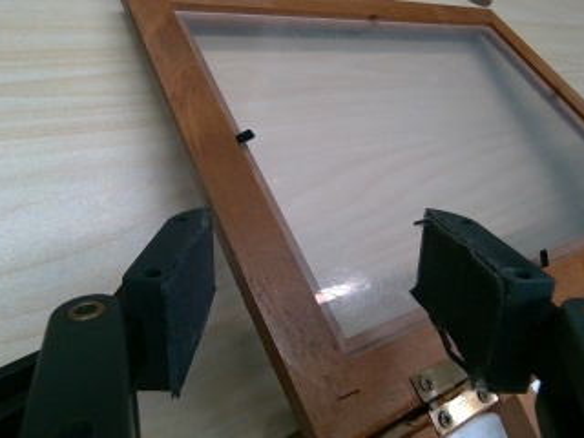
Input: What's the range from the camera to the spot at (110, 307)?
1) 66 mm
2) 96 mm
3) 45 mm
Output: 1
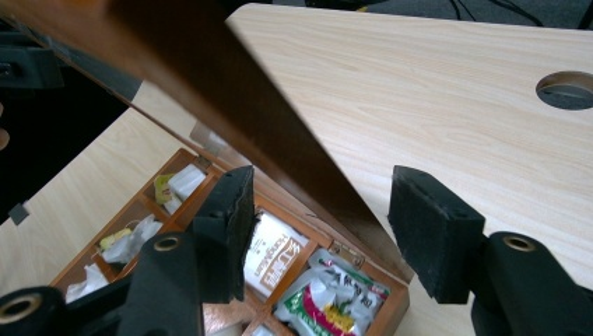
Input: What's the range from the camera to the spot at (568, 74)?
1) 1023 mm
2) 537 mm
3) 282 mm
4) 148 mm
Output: 3
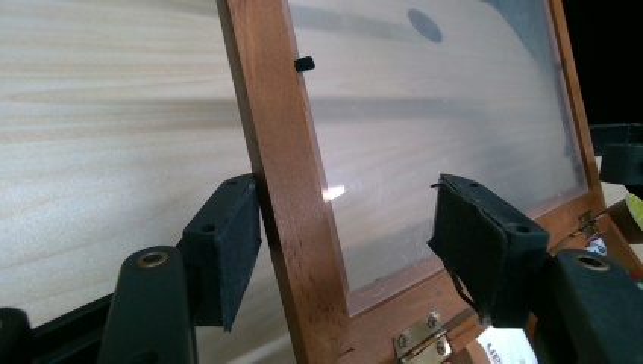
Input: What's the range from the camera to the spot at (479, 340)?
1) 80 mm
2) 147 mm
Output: 2
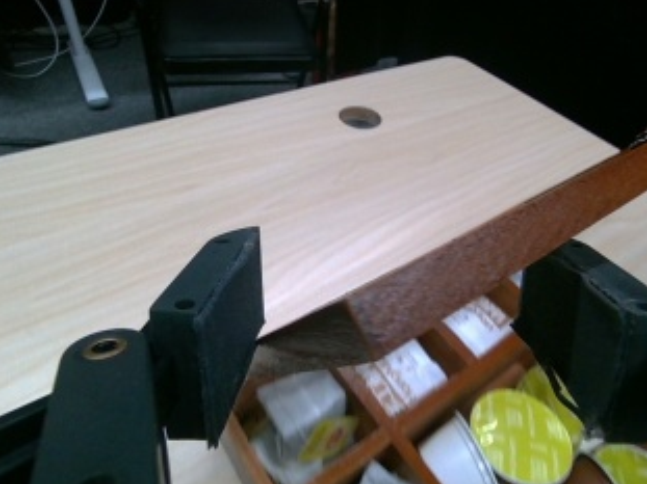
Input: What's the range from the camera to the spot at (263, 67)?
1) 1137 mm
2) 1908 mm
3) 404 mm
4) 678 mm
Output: 1
